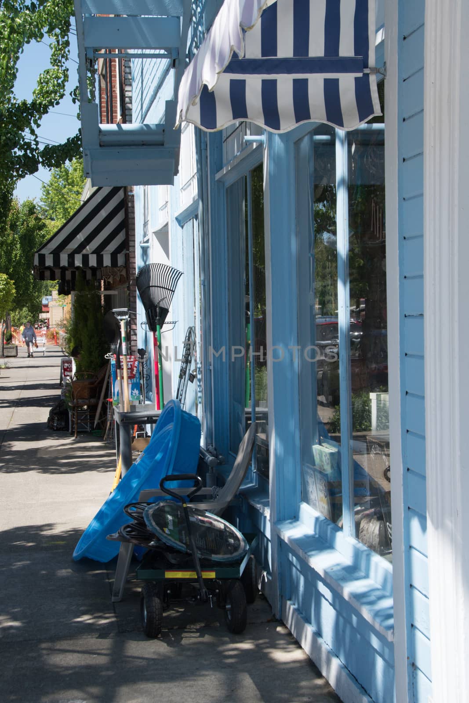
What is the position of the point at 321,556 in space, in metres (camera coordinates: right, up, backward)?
(0.43, -1.01, -3.86)

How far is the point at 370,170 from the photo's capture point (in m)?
3.52

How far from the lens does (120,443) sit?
25.2ft

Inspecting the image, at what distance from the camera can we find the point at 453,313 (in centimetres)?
242

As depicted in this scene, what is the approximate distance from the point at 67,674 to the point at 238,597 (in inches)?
38.8

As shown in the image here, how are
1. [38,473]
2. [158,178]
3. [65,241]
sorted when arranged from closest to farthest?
1. [158,178]
2. [38,473]
3. [65,241]

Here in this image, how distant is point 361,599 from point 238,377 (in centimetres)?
310

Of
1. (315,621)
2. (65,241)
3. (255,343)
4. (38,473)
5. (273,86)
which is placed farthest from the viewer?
(65,241)

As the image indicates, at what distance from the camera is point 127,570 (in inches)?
196

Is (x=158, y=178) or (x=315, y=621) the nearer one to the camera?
(x=315, y=621)

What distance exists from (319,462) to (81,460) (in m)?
6.50

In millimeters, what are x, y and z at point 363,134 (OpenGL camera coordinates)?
(593, 997, -3605)

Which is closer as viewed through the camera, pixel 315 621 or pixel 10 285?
pixel 315 621

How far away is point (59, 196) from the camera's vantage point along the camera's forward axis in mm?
56844

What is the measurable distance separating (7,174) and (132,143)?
22.5ft

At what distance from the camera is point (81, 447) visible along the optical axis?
11.3m

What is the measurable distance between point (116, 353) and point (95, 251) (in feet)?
10.7

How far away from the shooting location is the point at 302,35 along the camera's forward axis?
290cm

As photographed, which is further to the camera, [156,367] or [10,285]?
[10,285]

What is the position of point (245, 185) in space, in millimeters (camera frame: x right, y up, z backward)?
(78, 1238, -5848)

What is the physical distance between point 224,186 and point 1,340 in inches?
1645

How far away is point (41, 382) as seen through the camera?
80.5 feet

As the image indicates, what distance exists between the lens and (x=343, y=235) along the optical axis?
3.83 meters
